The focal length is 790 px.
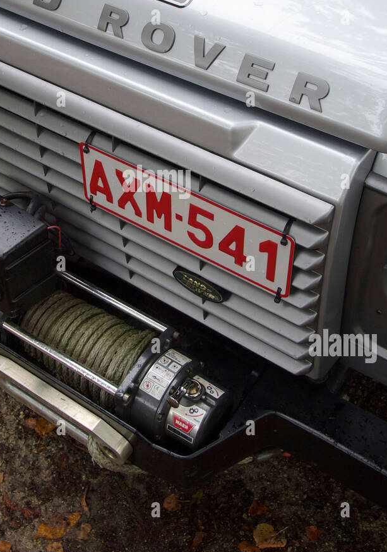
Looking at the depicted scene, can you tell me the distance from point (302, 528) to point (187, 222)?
4.13 feet

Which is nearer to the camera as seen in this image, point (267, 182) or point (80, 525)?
point (267, 182)

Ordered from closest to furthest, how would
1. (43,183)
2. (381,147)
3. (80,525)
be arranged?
(381,147), (43,183), (80,525)

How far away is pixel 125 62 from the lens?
5.69 ft

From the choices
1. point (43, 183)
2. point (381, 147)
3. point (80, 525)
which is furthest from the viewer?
point (80, 525)

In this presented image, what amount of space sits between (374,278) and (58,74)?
84 centimetres

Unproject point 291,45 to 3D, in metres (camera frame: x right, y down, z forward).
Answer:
(0.20, -0.46, 1.56)

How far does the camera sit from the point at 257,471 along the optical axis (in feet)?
8.80

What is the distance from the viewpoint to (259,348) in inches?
74.5

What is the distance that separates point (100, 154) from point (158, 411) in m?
0.64

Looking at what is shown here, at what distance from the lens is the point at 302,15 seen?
1585mm

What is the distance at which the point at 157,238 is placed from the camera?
1.90 m

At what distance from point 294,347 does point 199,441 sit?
0.35 m

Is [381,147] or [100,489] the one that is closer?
[381,147]

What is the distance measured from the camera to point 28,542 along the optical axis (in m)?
2.50

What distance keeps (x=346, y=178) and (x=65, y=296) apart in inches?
38.7

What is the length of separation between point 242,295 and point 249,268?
0.09 metres

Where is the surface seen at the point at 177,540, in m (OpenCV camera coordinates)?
(-0.05, 0.81, 2.51)

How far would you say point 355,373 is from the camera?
2.75 m

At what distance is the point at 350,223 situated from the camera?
63.1 inches

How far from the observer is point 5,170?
212 centimetres

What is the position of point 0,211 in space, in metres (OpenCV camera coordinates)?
(-0.50, -0.16, 2.00)

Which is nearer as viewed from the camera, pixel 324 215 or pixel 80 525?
pixel 324 215
